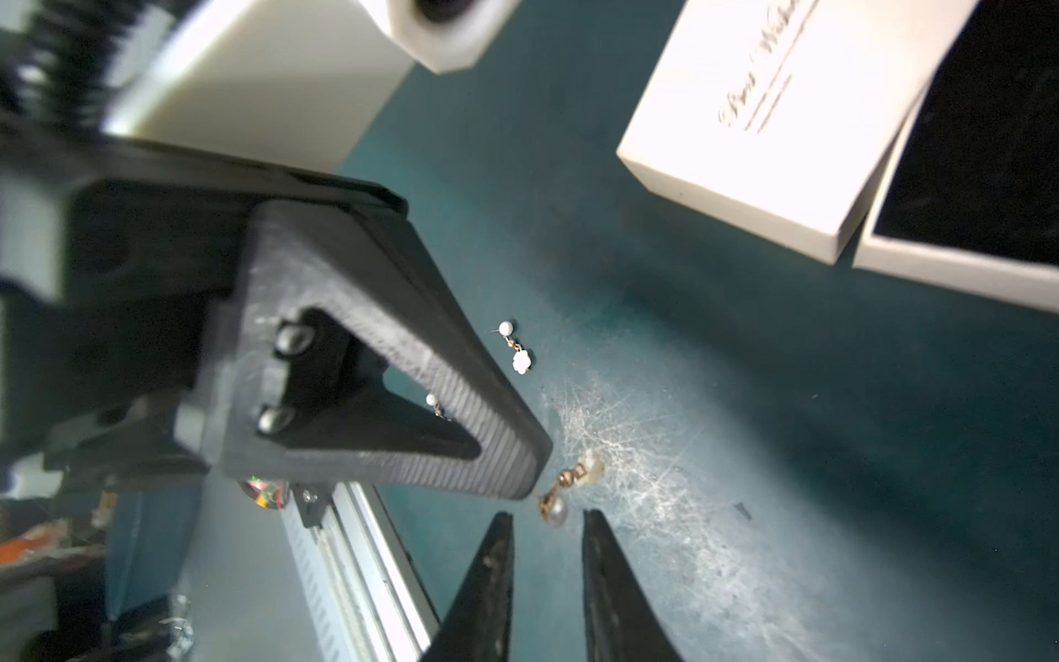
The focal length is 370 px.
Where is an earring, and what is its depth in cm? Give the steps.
Position in the image: (520, 362)
Edges: (504, 321), (526, 371)
Size in pixels = √((526 - 504)² + (371 - 321)²) = 55 px
Actual size ≈ 3.1 cm
Depth = focal length · actual size / size in pixels = 370 · 3.1 / 55 = 20.9 cm
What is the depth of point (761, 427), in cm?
13.9
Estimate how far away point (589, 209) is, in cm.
19.5
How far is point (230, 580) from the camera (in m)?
0.454
